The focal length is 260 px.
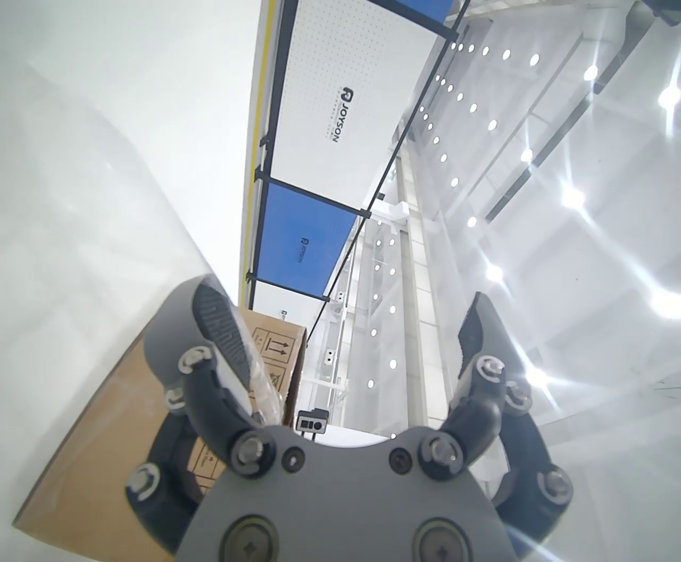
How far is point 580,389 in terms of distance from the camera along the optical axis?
413.7 cm

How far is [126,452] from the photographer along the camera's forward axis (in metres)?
0.191

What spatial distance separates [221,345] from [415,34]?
2.319m

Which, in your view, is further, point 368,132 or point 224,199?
point 368,132

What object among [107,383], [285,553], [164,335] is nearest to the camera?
[285,553]

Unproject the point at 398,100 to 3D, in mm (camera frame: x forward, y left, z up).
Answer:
(1899, -387, 1382)

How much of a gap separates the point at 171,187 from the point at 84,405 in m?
0.201

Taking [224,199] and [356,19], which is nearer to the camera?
[224,199]

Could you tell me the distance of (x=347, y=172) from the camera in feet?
7.662

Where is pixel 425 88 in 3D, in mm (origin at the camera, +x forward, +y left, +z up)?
(1839, -575, 1440)

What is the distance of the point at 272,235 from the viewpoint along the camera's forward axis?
2.935 m

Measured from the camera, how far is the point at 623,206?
12.902 ft

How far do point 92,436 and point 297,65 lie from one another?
7.847ft

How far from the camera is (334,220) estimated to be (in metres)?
2.709

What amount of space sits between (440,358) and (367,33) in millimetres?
6935

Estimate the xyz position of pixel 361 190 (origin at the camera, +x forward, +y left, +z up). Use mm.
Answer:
(2433, -134, 871)

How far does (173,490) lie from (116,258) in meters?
0.193

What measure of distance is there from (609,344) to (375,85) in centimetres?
518.6

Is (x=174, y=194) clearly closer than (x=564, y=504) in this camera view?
No

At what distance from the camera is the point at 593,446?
3721 millimetres

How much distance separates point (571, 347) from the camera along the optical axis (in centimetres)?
442.3

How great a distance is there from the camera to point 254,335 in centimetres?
29.5

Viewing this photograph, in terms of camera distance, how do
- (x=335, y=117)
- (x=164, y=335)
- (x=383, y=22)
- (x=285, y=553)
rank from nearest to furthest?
1. (x=285, y=553)
2. (x=164, y=335)
3. (x=383, y=22)
4. (x=335, y=117)
